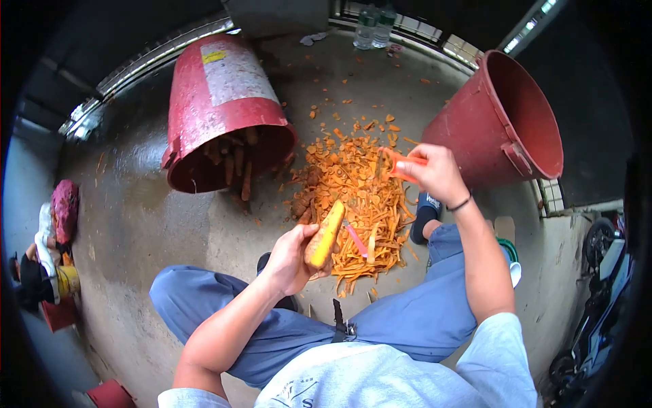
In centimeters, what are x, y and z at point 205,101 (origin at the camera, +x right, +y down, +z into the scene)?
(-32.0, -28.7, 44.9)

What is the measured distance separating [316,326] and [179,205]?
0.786 m

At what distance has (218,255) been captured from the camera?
791mm

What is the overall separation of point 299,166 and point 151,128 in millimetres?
986

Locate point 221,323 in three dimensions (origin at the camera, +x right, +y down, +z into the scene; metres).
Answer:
(-0.157, 0.179, 0.258)

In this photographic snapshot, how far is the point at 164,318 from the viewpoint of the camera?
266mm

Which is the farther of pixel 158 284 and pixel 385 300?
pixel 385 300

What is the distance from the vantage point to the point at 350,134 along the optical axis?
2.735 feet

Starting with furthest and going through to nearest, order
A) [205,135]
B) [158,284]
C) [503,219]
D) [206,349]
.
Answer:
[503,219] → [205,135] → [158,284] → [206,349]

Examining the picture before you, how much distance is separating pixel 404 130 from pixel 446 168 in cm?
65.2

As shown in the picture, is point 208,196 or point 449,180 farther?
point 208,196

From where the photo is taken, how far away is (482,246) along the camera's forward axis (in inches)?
10.25

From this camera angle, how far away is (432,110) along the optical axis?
871 mm

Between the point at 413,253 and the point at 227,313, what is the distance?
2.468 ft

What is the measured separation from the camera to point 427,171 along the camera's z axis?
30.5 cm

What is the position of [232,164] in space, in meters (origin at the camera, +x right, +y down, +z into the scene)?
(-0.356, -0.167, 0.756)

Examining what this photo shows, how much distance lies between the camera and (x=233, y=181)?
77.3 centimetres

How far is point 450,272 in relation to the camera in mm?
382

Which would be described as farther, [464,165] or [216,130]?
[464,165]

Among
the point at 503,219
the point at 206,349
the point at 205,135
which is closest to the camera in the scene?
the point at 206,349

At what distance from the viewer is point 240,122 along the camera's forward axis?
46.3 cm

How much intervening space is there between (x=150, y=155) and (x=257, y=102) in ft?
2.606

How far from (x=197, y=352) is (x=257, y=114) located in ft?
1.768
